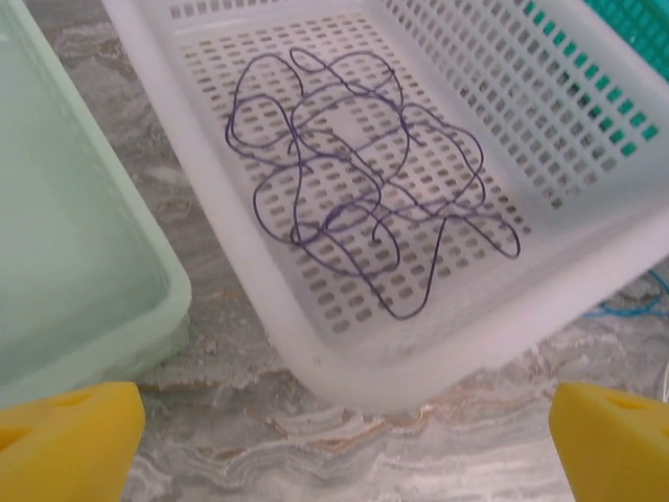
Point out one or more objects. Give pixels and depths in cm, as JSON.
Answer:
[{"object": "white basket", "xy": [418, 365], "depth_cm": 13.7}]

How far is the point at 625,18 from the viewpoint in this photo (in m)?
0.312

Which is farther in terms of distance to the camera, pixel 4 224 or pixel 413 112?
pixel 413 112

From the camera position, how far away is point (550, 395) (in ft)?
0.823

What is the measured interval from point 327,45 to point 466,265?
219 millimetres

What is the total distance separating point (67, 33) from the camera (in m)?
0.307

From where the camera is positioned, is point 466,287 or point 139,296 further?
point 466,287

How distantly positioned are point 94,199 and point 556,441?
0.263 metres

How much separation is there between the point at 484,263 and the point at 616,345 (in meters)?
0.104

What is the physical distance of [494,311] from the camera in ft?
0.502

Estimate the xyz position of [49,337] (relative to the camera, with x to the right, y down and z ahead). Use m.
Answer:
(-0.151, 0.045, 0.211)

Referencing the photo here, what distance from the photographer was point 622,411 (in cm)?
7.5

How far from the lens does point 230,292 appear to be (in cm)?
24.3

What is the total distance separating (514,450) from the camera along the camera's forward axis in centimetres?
23.2

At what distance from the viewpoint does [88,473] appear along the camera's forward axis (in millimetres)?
76

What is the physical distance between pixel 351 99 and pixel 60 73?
0.642 feet

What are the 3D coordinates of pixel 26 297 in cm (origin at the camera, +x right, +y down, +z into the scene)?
(-16.8, 2.5, 21.7)

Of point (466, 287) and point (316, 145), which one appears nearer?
point (466, 287)
